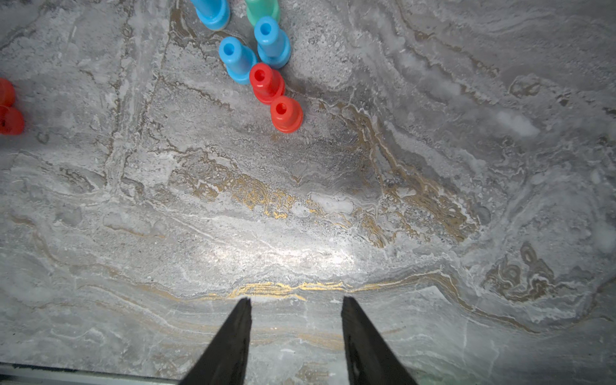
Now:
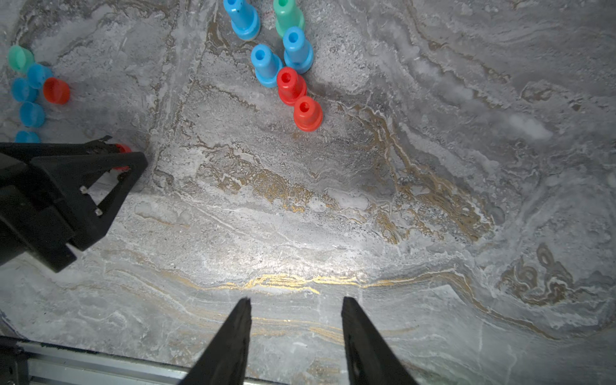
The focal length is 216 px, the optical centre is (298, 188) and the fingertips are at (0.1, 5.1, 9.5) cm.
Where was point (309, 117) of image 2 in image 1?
[287, 119]
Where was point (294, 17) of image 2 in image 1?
[266, 3]
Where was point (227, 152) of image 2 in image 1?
[201, 156]
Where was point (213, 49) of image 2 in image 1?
[178, 41]
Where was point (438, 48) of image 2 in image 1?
[425, 39]
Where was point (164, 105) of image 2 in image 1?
[126, 105]
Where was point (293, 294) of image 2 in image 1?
[279, 302]
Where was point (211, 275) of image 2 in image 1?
[192, 286]
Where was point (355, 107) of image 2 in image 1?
[338, 105]
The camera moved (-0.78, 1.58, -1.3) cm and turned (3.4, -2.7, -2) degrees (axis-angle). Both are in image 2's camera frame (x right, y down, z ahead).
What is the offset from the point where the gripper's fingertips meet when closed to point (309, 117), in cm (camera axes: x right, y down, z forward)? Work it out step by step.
Match in image 1: (287, 119)
Lens distortion: small
Corrected for the turn = (287, 119) rotated by (-3.4, 2.7, 2) degrees = (299, 133)
Disparity in y = 133 - 117 = 16 px
Pixels from centre = 133 - 188 = -55 px
Depth = (focal length * move down - pixels from centre * move ahead) / disparity = (216 * 1.58 - (-55) * (-1.3)) / 16 = (341.28 - 71.5) / 16 = 269.78 / 16 = 16.9 cm
Right of the camera ≈ 0.8 cm
Down from the camera ≈ -5.2 cm
Offset = (right, down, depth) - fingertips = (0.8, -5.2, 16.9) - (0.1, 5.1, 9.5) = (0.7, -10.3, 7.4) cm
Between the fingers? no
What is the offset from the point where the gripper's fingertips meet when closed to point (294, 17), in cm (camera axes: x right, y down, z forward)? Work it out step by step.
Match in image 1: (266, 3)
Lens distortion: small
Corrected for the turn = (266, 3) rotated by (-3.4, 2.7, 2) degrees = (283, 24)
Disparity in x = 283 - 294 = -11 px
Pixels from centre = 283 - 298 = -15 px
Depth = (focal length * move right - pixels from centre * move ahead) / disparity = (216 * (-0.78) - (-15) * (-1.3)) / (-11) = (-168.48 - 19.5) / (-11) = -187.98 / (-11) = 17.1 cm
Right of the camera ≈ -0.4 cm
Down from the camera ≈ -12.6 cm
Offset = (right, down, depth) - fingertips = (-0.4, -12.6, 17.1) - (0.1, 5.1, 9.5) = (-0.5, -17.7, 7.6) cm
Between the fingers? no
